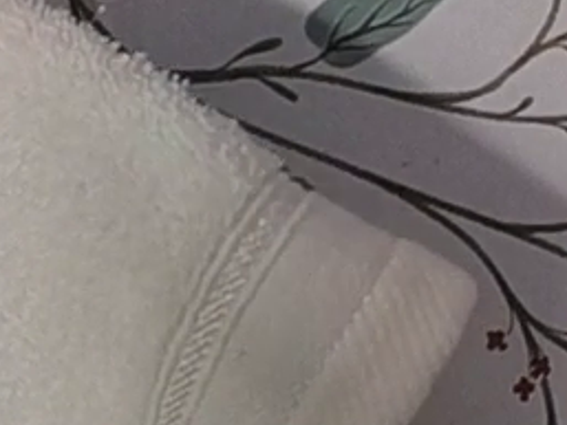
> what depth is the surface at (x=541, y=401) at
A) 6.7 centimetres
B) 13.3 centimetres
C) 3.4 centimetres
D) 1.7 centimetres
B)
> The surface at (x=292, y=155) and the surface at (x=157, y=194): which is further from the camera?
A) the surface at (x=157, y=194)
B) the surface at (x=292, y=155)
B)
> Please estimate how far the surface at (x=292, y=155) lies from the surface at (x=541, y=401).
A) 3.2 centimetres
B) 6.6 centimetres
B)
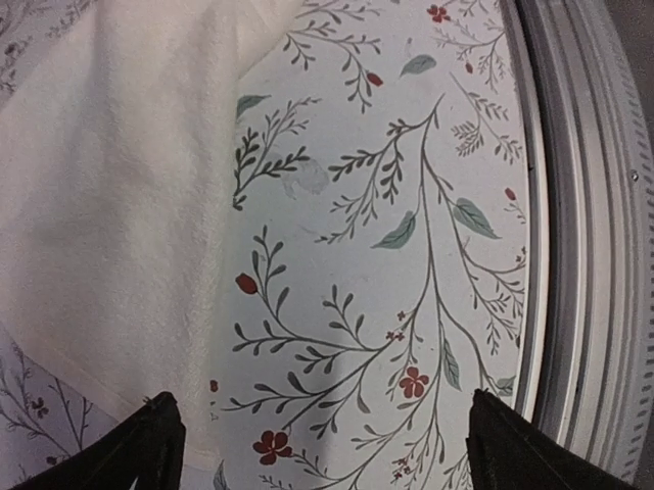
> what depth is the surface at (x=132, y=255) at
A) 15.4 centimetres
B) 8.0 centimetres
A)
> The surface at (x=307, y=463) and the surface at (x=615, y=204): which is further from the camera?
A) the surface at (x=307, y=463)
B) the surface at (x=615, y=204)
B)
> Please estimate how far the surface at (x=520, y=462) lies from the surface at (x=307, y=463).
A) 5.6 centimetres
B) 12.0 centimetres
B)
